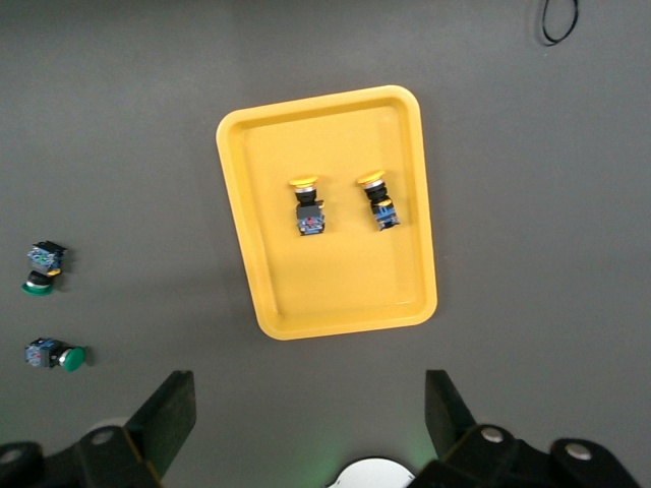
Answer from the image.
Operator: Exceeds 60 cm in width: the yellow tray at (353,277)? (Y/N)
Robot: N
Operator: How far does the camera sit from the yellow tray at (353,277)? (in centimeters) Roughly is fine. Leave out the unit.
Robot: 59
